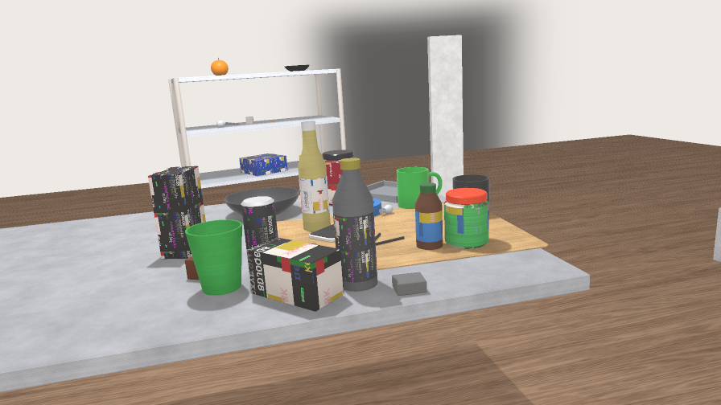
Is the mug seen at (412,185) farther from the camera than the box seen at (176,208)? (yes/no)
Yes
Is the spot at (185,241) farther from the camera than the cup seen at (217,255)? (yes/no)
Yes
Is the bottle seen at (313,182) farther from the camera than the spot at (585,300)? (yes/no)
No
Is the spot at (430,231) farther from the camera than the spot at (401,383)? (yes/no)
No
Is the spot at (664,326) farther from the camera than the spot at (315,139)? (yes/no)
Yes
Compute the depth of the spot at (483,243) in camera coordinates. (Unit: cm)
92.7 centimeters
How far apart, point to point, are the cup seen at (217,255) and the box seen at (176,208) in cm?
23.0 centimeters
